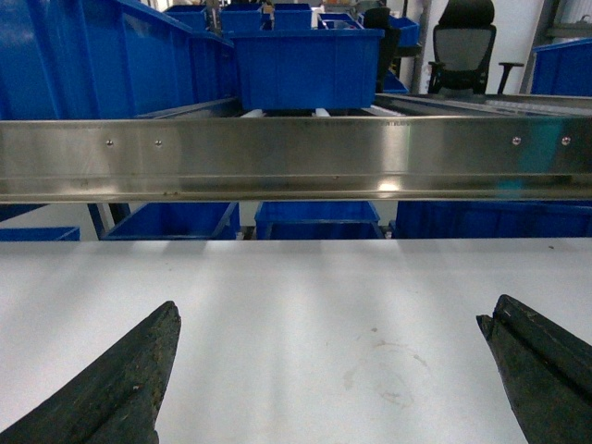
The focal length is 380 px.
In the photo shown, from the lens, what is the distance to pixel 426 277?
462mm

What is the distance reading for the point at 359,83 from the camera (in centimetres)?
89.9

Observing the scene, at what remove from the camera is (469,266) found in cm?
48.3

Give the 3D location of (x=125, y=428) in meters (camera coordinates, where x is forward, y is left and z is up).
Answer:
(0.074, 0.036, -0.040)

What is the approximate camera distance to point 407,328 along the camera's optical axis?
0.385 meters

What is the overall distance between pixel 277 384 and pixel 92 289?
0.262m

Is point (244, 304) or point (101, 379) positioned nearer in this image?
point (101, 379)

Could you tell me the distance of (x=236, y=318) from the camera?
39.7 cm

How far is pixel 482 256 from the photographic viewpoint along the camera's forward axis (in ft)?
1.650

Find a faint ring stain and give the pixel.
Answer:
[388,370]

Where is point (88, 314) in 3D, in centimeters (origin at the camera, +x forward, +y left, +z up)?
(40.4, 23.8, -9.1)

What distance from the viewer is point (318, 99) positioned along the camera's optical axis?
2.987 feet

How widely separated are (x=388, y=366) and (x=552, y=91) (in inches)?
48.29

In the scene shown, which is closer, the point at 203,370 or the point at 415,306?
the point at 203,370

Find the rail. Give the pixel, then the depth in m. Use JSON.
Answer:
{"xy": [297, 157], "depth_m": 0.439}

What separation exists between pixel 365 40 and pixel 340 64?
75mm

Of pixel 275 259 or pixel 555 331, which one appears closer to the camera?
pixel 555 331

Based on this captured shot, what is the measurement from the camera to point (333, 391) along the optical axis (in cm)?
32.0

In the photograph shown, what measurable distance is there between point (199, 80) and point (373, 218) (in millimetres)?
720

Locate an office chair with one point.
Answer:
(466, 46)
